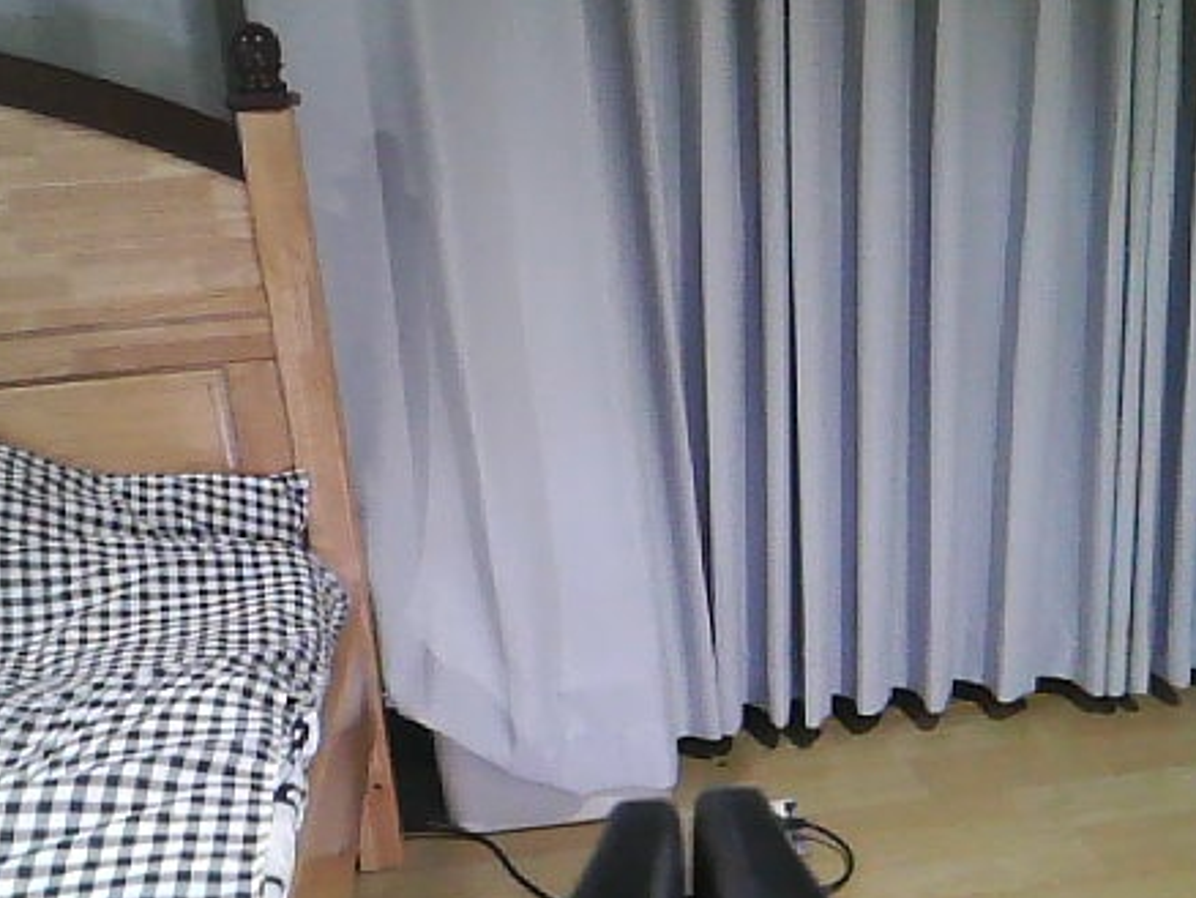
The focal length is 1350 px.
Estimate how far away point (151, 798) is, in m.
0.989
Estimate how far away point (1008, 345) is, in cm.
207.5
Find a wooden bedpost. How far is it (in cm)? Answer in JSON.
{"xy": [263, 105], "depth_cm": 158.2}
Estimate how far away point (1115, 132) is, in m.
1.981
